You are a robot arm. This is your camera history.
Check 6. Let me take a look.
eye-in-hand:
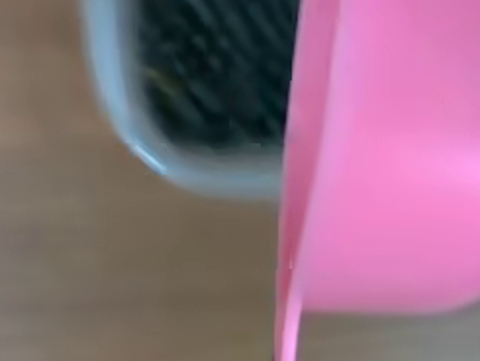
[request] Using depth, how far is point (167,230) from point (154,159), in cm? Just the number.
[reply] 8.6
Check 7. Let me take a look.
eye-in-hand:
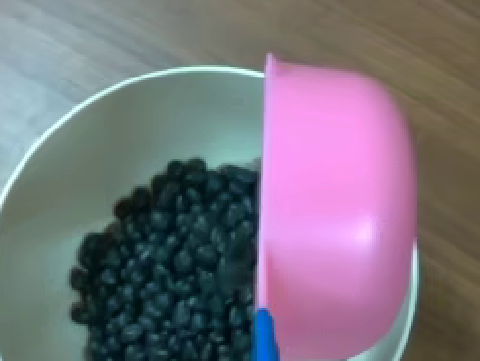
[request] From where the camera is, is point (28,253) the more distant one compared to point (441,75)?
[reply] No.
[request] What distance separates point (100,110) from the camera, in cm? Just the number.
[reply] 27.4
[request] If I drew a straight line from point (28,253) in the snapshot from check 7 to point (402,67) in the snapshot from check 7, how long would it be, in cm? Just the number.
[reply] 24.0
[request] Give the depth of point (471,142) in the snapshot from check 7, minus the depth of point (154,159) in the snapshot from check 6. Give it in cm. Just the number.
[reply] 12.4
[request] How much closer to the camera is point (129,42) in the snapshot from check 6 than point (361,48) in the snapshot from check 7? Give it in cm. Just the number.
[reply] 14.4
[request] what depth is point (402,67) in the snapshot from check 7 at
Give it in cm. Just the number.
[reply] 38.5
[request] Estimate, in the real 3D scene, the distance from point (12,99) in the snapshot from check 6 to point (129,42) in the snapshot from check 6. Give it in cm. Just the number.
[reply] 8.7
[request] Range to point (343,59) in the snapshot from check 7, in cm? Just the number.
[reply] 39.0
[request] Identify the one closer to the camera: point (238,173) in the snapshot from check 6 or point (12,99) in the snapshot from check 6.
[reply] point (238,173) in the snapshot from check 6
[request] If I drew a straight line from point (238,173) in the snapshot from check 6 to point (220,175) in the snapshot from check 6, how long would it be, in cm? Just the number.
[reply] 0.7
